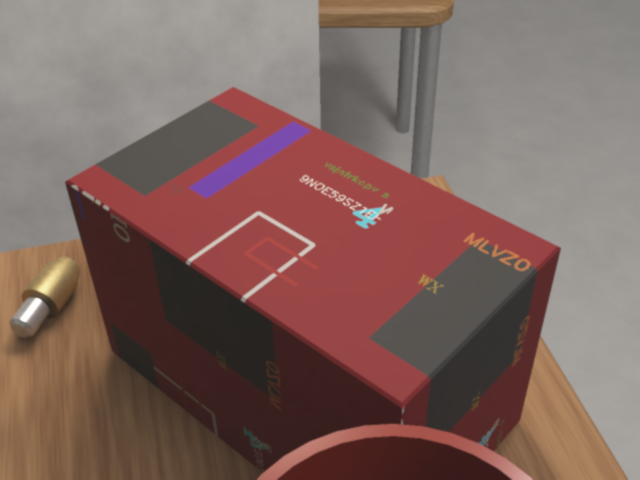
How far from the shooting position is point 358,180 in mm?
251

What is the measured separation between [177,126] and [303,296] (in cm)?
8.9

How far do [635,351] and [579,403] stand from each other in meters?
1.04

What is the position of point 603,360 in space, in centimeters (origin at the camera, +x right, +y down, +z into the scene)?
(41.8, 17.7, 123.2)

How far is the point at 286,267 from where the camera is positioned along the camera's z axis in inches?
8.78

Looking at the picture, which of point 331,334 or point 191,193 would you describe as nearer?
point 331,334

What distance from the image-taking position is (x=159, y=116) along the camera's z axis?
0.64 meters

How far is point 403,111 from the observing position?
5.382ft

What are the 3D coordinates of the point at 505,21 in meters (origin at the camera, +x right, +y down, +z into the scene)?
(0.448, -0.527, 2.019)

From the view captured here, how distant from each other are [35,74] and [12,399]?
361mm

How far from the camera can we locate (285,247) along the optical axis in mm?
229

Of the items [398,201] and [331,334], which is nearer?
[331,334]

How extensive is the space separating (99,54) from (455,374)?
0.46 m

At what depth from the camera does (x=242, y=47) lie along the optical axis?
62.1cm

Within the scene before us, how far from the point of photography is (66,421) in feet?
0.93

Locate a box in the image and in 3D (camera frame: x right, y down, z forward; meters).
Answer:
[307, 283], at (-0.003, 0.011, 0.218)

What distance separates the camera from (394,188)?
24.8 centimetres
